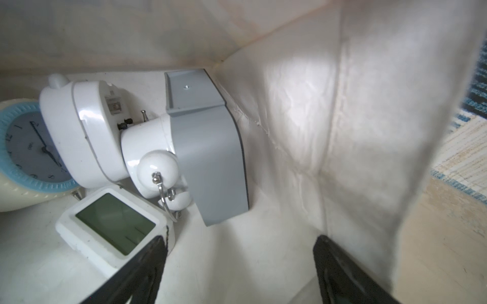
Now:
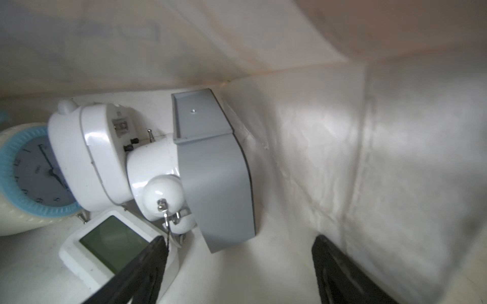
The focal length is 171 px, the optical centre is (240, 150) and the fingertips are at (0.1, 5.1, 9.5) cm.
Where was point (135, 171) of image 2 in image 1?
[129, 148]
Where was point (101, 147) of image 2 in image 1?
[95, 122]
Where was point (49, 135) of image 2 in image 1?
[41, 109]
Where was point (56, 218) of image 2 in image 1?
[51, 194]
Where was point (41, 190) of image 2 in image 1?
[35, 166]
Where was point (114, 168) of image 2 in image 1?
[109, 144]
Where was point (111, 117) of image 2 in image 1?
[105, 94]
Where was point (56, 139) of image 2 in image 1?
[49, 113]
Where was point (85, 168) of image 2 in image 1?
[79, 143]
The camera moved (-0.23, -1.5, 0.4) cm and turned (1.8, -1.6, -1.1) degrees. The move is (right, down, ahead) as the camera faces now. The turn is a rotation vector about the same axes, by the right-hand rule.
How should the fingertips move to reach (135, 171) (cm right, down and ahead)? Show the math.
In image 1: (129, 148)
Lens distortion: small, but non-square pixels can throw off triangulation
Depth by eye: about 13.4 cm
Right of the camera: about -8.3 cm
Down from the camera: about 1.5 cm
Offset = (right, down, depth) - fingertips = (-8.3, 1.5, 13.4) - (0.1, 5.1, 9.5) = (-8.4, -3.6, 3.9) cm
Would the fingertips close on that exact spot? no
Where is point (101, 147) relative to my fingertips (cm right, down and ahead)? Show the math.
In image 1: (95, 122)
Lens distortion: small, but non-square pixels can throw off triangulation
Depth by eye: about 12.5 cm
Right of the camera = (x - centre x) * depth / focal length = (101 - 240) * 12.5 / 171 = -10.2 cm
Down from the camera = (y - centre y) * depth / focal length = (147 - 150) * 12.5 / 171 = -0.2 cm
Offset = (right, down, depth) - fingertips = (-10.2, -0.2, 12.5) - (0.1, 5.1, 9.5) = (-10.3, -5.3, 3.0) cm
Would the fingertips close on that exact spot? no
